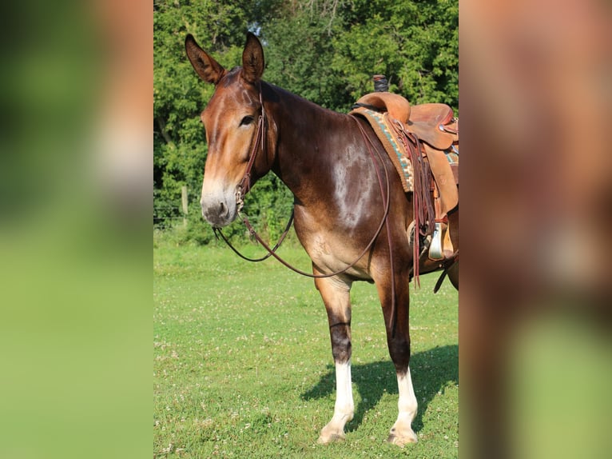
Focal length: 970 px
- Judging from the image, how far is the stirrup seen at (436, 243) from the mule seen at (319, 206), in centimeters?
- approx. 57.8 centimeters
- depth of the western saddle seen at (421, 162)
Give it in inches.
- approx. 170.5 inches
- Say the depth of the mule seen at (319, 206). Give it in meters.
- approx. 4.229 meters
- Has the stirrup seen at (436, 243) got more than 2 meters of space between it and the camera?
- yes
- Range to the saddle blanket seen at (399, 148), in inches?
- approx. 170.3 inches
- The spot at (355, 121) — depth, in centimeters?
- approx. 443.8 centimeters
